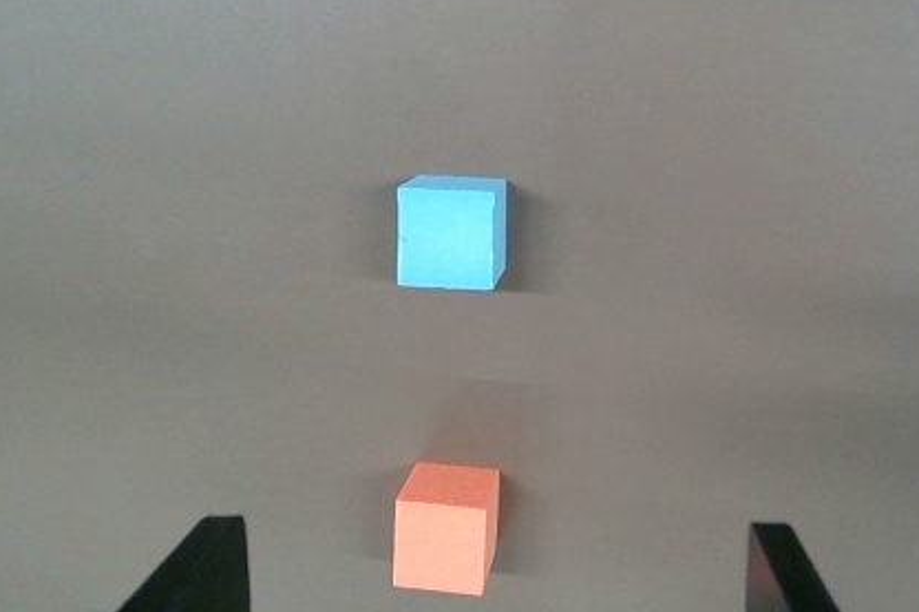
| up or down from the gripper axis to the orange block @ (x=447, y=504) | down |
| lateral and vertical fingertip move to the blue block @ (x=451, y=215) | left by 5.2 cm, up by 2.9 cm |
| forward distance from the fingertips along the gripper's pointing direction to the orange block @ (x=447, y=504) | 37.6 cm |
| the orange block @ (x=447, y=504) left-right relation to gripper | left |
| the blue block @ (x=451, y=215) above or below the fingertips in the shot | above |
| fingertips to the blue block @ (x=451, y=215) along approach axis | 35.2 cm |
